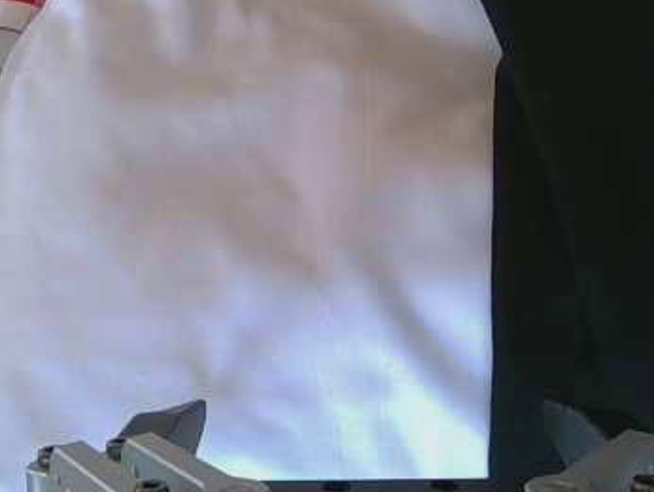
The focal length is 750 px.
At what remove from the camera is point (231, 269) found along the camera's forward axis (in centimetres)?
24.5

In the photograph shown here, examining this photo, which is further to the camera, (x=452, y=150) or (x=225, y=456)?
(x=452, y=150)

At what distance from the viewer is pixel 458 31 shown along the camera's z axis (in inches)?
10.94

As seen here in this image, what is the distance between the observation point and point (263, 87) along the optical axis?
275 mm

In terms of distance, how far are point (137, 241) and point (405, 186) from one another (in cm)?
9.2

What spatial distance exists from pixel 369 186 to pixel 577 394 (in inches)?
3.67

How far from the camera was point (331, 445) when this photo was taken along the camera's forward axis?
0.222 m

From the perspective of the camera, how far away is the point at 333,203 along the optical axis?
0.820 feet

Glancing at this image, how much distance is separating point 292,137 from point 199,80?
0.046 m

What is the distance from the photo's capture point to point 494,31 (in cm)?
27.1

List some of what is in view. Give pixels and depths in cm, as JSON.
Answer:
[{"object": "duvet", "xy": [237, 158], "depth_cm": 26.2}]

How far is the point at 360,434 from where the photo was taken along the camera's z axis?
0.222 m

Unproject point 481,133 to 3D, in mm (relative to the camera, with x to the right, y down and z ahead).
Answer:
(53, -39, 255)

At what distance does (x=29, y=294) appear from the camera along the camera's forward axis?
0.250 metres

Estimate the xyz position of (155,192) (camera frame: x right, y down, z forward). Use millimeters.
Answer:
(-59, -19, 259)

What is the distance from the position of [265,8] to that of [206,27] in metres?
0.024

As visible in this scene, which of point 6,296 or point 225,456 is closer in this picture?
point 225,456
